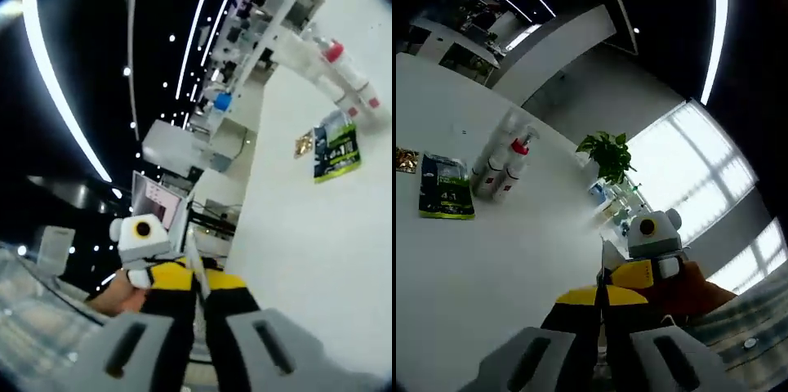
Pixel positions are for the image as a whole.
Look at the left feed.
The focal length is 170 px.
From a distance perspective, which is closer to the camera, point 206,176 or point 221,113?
point 206,176

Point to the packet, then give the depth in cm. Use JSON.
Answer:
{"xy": [336, 151], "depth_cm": 22.0}

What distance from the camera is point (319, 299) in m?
0.16

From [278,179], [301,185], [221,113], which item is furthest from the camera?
[221,113]

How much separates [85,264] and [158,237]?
487.1 centimetres

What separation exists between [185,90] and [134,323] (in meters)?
5.96

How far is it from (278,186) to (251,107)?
8.230 ft

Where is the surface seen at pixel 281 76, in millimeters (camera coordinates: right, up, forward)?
(410, 575, 603)

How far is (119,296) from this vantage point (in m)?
0.23

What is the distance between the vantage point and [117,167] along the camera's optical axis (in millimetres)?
4218

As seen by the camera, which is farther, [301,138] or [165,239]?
[301,138]

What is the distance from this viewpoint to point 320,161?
0.861 ft

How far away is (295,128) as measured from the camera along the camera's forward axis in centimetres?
39.6

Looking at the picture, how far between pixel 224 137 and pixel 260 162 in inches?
129.07

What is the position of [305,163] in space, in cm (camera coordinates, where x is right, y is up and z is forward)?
(24.1, 7.1, 32.0)

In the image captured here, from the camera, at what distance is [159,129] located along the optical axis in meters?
4.66

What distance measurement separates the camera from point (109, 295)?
23.5 cm

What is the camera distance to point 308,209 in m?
0.27
